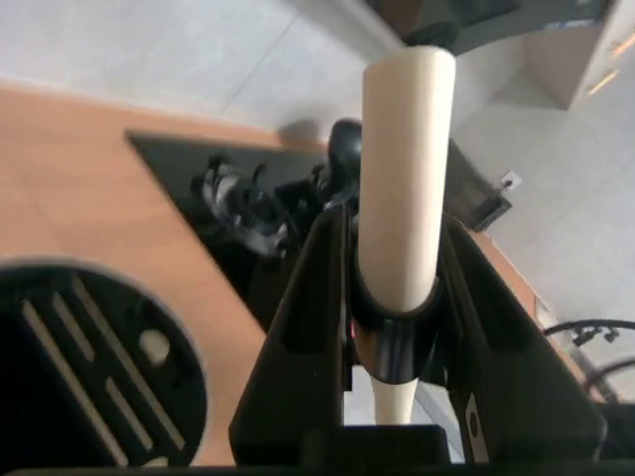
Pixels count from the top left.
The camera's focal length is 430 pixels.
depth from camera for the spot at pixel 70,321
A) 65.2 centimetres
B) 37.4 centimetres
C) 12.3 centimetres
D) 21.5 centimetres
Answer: D
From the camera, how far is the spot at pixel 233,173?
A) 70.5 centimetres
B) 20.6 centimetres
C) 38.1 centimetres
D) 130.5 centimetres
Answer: A
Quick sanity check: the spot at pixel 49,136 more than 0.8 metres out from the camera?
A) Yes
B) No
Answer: B
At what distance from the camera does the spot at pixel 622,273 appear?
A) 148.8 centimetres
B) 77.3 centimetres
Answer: A
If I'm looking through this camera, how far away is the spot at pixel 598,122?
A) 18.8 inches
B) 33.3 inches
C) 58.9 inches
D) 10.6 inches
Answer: C
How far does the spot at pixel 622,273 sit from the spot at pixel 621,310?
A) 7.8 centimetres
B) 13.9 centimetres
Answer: B
